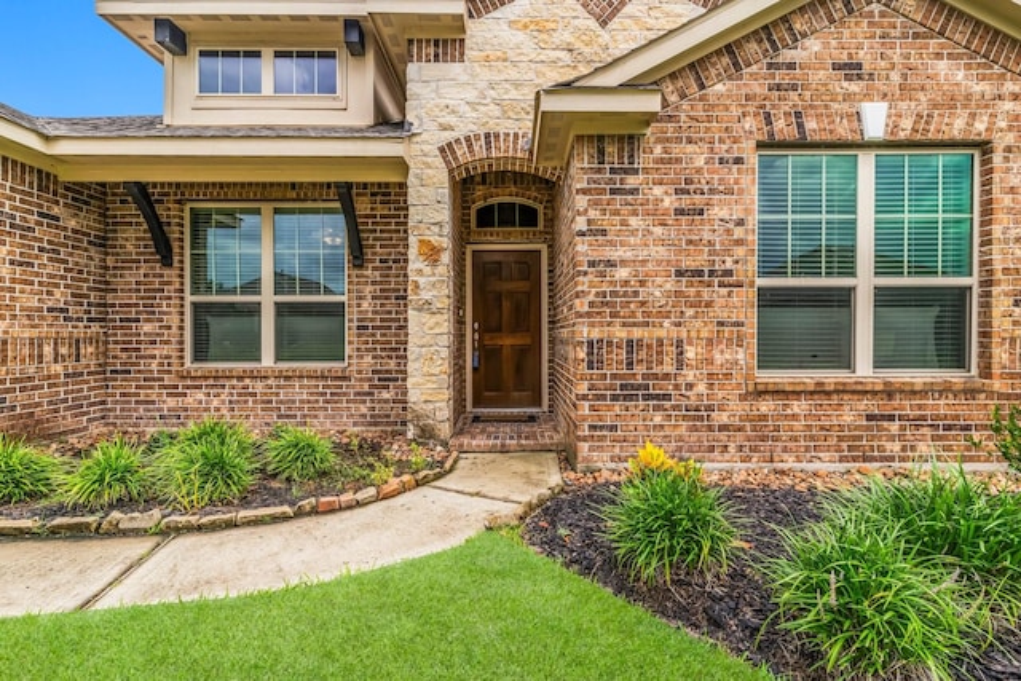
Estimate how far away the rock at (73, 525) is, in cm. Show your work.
Edges: (46, 524), (99, 524)
Real size ≈ 35.6 cm
Size in the image = 99 - 46 = 53 px
Focal length ≈ 550 px
Depth = focal length * real size / size in the image = 550 * 35.6 / 53 = 369.4 cm
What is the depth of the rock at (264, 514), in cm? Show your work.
Edges: (236, 519), (293, 512)
Real size ≈ 40.7 cm
Size in the image = sqrt((293 - 236)^2 + (519 - 512)^2) = 57 px
Depth = focal length * real size / size in the image = 550 * 40.7 / 57 = 392.7 cm
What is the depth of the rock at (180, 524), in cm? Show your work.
Edges: (160, 524), (197, 523)
Real size ≈ 25.0 cm
Size in the image = sqrt((197 - 160)^2 + (524 - 523)^2) = 37 px
Depth = focal length * real size / size in the image = 550 * 25.0 / 37 = 371.6 cm
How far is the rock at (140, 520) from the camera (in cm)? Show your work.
Edges: (117, 526), (161, 519)
Real size ≈ 30.3 cm
Size in the image = sqrt((161 - 117)^2 + (526 - 519)^2) = 45 px
Depth = focal length * real size / size in the image = 550 * 30.3 / 45 = 370.3 cm
